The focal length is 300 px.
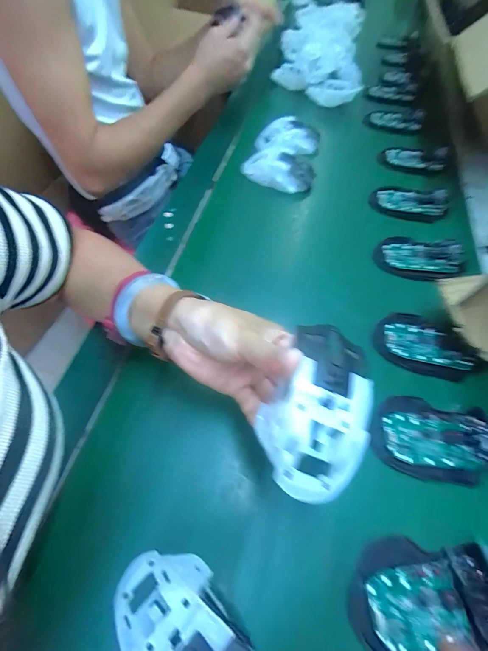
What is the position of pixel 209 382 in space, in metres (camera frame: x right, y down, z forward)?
(-0.027, 0.045, 0.242)

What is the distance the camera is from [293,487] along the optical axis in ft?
0.59

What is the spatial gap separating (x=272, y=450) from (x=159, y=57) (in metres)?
0.82

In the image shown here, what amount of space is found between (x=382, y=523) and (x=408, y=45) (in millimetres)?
968

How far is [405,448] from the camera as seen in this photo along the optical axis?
28.2cm

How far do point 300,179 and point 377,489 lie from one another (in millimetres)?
440

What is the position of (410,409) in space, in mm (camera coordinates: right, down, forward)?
(165, 83, 303)

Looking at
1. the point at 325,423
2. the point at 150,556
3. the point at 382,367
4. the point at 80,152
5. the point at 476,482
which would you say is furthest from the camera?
the point at 80,152

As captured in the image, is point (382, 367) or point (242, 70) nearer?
point (382, 367)

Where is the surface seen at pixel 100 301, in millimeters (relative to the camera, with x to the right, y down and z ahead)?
(-145, -24, 307)

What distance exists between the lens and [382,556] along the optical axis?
24.6 cm

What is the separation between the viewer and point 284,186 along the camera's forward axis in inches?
18.48

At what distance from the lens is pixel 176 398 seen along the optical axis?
1.067 ft

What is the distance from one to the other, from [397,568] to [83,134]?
24.26 inches

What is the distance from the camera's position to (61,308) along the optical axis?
627 mm

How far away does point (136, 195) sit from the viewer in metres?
0.67

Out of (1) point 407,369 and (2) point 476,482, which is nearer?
(2) point 476,482

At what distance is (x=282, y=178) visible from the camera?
46.6 centimetres

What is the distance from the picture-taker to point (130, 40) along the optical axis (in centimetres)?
60.9

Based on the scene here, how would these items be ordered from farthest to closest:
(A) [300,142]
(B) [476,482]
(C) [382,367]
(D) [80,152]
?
1. (A) [300,142]
2. (D) [80,152]
3. (C) [382,367]
4. (B) [476,482]

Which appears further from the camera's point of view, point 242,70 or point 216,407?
point 242,70

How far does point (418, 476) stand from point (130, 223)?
696mm

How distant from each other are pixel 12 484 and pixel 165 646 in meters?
0.14
